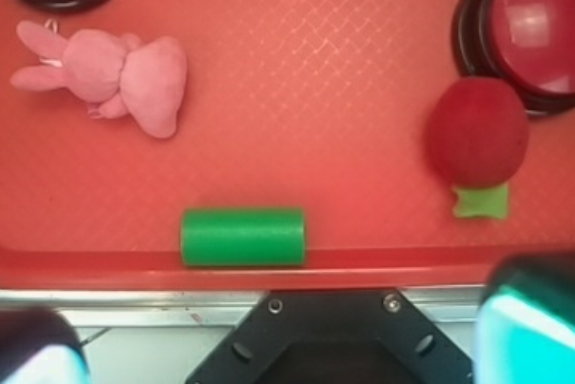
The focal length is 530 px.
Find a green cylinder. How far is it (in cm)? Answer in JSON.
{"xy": [241, 236], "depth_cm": 25.6}
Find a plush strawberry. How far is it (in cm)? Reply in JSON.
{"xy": [476, 130], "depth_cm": 24.9}
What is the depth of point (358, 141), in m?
0.288
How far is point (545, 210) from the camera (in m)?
0.288
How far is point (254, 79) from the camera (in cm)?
28.8
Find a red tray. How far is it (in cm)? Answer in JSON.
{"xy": [333, 223], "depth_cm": 28.5}
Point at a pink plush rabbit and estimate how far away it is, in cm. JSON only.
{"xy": [111, 74], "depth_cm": 26.2}
